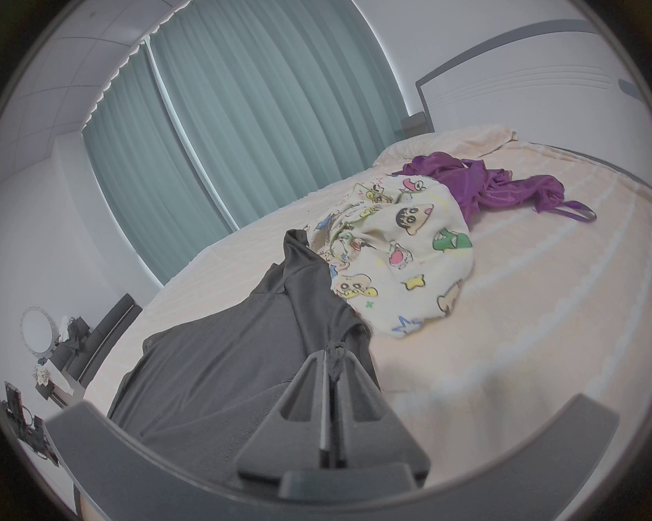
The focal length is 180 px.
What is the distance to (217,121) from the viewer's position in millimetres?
1093

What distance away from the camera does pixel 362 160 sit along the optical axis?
1357 millimetres

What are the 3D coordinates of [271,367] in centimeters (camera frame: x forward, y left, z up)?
(18.1, 6.2, -12.2)

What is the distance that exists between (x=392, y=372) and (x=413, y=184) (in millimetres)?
245

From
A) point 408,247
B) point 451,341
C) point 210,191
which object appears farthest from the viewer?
point 210,191

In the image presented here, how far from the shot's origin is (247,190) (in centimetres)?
142.4

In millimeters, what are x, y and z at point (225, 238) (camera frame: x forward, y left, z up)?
(1263, 776, 169)

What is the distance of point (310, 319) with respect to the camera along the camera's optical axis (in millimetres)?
205

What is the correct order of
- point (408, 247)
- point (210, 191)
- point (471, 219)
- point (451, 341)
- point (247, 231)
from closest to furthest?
point (451, 341), point (408, 247), point (471, 219), point (247, 231), point (210, 191)

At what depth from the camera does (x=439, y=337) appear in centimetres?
13.7

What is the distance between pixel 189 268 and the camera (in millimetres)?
991

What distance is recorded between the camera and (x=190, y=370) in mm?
218

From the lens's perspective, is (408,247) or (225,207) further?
(225,207)

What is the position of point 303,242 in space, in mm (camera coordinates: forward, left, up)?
(340, 43, 34)

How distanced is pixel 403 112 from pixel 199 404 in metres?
1.94

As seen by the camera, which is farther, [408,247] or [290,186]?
[290,186]

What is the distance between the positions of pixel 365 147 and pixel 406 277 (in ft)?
4.91

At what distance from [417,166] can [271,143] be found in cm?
137.2

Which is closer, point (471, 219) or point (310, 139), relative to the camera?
point (471, 219)

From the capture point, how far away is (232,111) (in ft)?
3.49

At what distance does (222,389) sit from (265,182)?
4.999ft

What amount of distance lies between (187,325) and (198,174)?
157.4 cm

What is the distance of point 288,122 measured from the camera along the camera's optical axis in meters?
1.16
